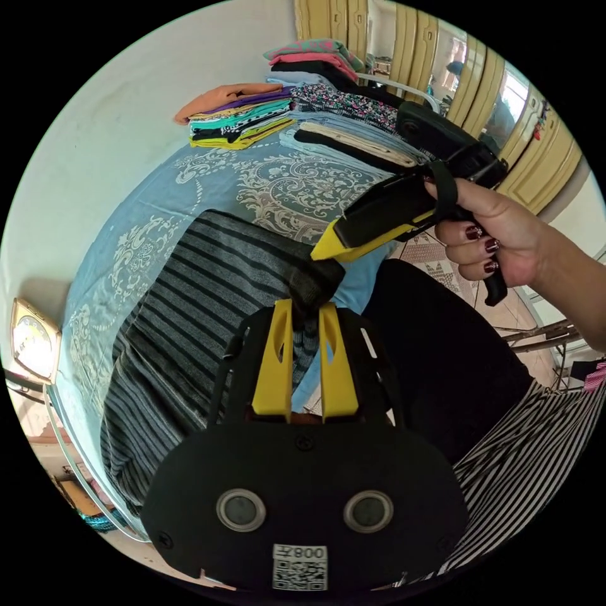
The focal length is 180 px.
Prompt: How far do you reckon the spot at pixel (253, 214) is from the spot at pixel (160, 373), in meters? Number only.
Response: 0.433

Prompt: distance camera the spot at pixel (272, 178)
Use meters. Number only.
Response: 0.458

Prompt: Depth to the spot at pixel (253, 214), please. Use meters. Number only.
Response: 0.420

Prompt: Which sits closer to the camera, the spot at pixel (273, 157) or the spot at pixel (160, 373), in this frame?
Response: spot at pixel (160, 373)

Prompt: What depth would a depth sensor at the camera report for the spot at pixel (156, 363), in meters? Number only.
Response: 0.271

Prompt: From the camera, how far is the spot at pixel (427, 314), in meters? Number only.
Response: 0.281

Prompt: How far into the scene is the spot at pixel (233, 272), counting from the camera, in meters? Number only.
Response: 0.311

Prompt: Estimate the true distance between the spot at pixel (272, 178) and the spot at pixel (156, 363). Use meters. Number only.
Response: 0.578

